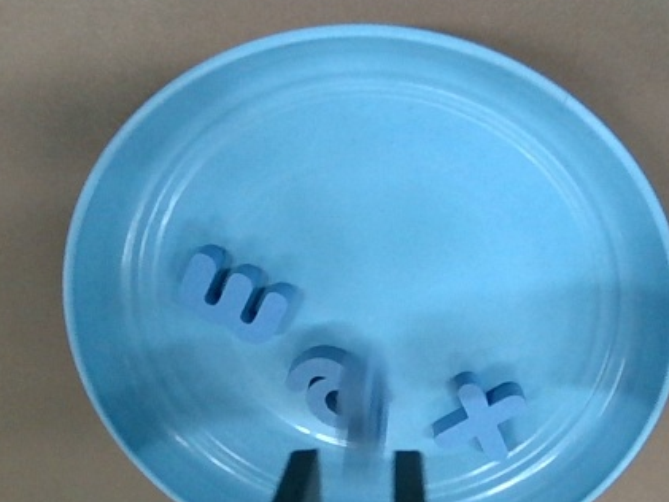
[request] Need to know if the blurred blue letter at [366, 415] is further from the camera than the blue plate at [361, 145]. Answer yes or no.
[reply] yes
[request] What distance is pixel [657, 401] from the camera at? A rough figure will do.
[reply] 188 mm
[request] What's the z-distance of pixel [598, 369] from the camera? A rough figure will do.
[reply] 204 mm
[request] What is the distance between the blurred blue letter at [366, 415] and pixel [331, 343], measured point to point? A rough figure will do.
[reply] 31 mm
[request] Depth ordering question: pixel [536, 437] in front of pixel [317, 73] relative to the camera? Answer yes or no.
[reply] no
